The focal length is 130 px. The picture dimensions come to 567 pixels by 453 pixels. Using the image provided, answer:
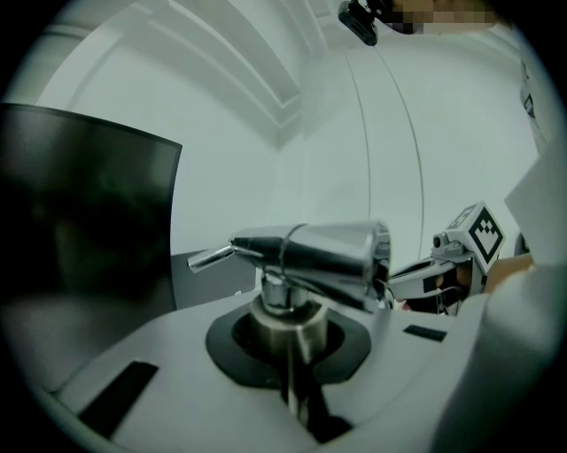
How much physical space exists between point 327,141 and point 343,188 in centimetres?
32.8

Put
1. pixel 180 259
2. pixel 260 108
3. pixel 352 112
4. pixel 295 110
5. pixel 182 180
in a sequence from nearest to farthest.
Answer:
pixel 180 259
pixel 182 180
pixel 260 108
pixel 352 112
pixel 295 110

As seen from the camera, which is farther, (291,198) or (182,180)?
(291,198)

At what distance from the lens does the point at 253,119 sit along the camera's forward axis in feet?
1.826

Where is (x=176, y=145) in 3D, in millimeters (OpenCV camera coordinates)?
(-149, -111, 140)

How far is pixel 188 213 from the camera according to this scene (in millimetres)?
353

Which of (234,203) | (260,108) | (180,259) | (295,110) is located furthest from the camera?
(295,110)

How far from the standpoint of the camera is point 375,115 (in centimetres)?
59.0

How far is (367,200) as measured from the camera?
2.117 ft

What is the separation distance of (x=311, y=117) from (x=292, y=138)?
24.7 cm

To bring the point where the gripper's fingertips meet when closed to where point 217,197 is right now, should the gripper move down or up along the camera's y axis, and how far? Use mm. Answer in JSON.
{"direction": "up", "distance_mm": 153}

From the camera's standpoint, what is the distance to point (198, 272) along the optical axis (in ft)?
1.097

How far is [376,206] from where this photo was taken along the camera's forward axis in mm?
624

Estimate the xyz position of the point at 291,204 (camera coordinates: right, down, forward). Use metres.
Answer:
(0.049, -0.125, 0.799)

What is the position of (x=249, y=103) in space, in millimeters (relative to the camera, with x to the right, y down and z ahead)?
(-169, -598, 511)

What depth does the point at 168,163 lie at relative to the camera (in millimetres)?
137

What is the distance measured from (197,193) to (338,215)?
0.677 meters

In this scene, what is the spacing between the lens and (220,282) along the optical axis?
0.407 metres

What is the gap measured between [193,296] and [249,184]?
0.494 metres

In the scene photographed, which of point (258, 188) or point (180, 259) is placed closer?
point (180, 259)

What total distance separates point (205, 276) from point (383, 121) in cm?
116.7

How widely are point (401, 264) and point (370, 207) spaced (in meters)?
0.349

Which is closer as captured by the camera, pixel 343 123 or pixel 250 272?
pixel 250 272

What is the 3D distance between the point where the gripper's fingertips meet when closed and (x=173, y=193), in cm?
19.5

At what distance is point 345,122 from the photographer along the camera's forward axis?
2.233ft

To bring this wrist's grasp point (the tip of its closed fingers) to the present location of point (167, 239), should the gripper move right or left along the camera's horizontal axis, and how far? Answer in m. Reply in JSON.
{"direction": "left", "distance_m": 0.171}

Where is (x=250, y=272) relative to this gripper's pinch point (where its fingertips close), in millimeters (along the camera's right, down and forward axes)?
(-153, 154, 442)
